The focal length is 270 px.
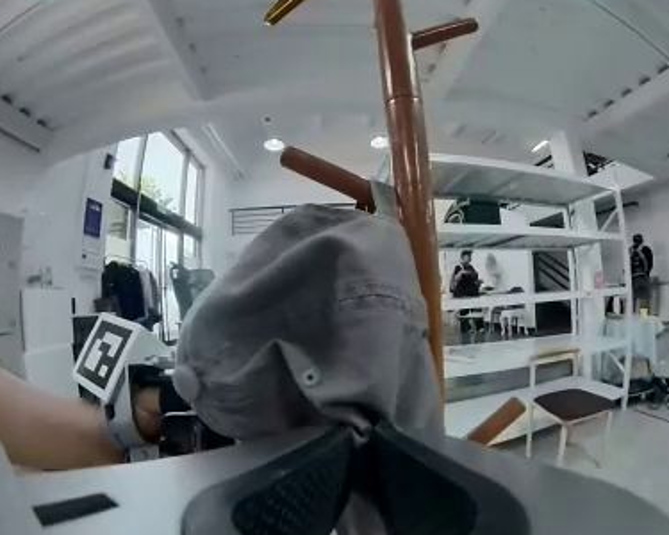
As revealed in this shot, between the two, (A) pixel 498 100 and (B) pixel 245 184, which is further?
(B) pixel 245 184

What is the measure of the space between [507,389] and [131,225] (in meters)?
5.840

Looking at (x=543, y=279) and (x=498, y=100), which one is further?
(x=543, y=279)

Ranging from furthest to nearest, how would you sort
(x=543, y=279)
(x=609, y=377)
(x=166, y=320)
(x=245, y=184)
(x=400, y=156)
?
(x=245, y=184) → (x=166, y=320) → (x=543, y=279) → (x=609, y=377) → (x=400, y=156)

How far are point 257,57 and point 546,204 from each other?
276.2cm

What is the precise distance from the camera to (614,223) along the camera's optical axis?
3103 millimetres

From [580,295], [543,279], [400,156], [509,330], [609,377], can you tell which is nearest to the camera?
[400,156]

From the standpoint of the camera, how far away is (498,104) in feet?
6.906

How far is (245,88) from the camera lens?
2.025m

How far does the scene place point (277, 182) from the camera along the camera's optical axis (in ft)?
21.686

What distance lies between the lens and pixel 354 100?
81.34 inches

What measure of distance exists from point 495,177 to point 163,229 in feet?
19.032

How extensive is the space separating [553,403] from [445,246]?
130.8 cm

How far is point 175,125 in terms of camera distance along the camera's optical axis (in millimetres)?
2171

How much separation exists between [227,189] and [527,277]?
6832 millimetres

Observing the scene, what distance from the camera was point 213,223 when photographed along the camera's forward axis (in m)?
6.542

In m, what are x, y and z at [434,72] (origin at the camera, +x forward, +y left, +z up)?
(1.913, -0.780, 1.647)

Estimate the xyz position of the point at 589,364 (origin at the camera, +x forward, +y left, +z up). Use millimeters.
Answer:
(1776, -2370, -875)

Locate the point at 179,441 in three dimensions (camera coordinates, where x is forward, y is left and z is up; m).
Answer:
(0.169, 0.121, -0.128)

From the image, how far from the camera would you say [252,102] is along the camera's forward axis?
6.628ft

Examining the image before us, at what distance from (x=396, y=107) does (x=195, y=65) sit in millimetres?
2378

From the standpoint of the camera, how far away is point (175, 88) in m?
1.975

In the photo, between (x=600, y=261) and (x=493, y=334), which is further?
(x=493, y=334)
